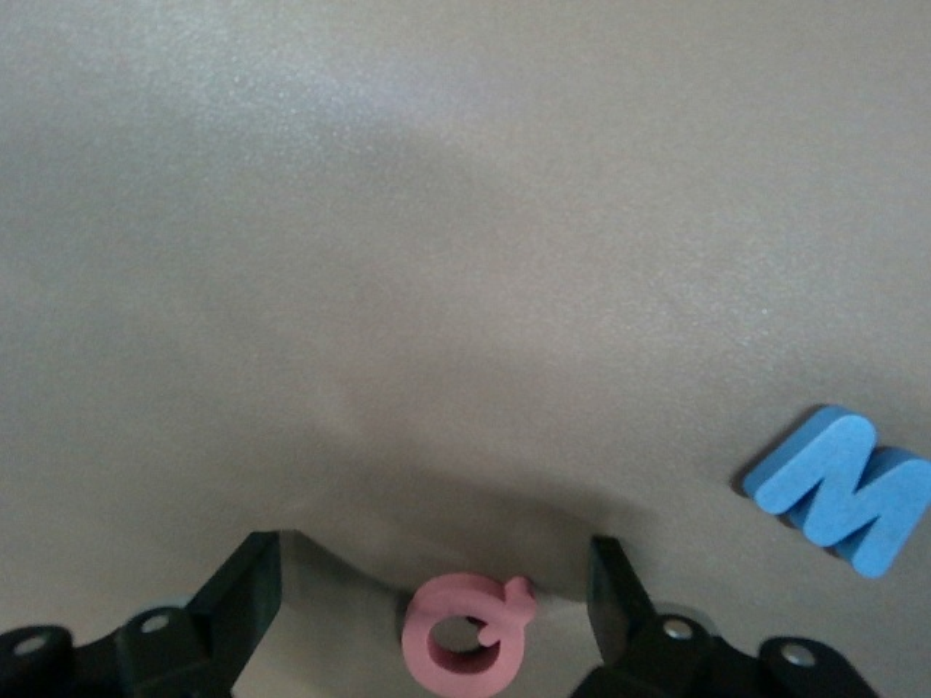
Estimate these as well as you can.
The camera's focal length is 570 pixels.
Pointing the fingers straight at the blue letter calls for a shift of 10.3cm right and 3.0cm up.
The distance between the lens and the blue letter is 13.3cm.
